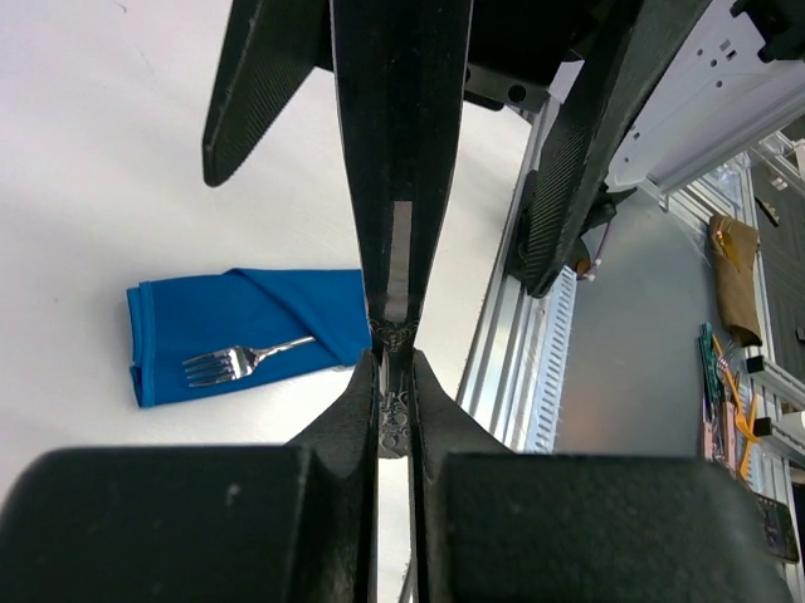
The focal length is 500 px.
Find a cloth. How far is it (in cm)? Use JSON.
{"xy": [189, 317], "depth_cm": 40.6}
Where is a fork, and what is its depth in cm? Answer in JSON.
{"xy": [233, 363], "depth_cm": 41.4}
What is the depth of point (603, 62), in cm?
12.0
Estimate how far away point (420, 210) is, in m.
0.094
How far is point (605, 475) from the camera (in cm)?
3.3
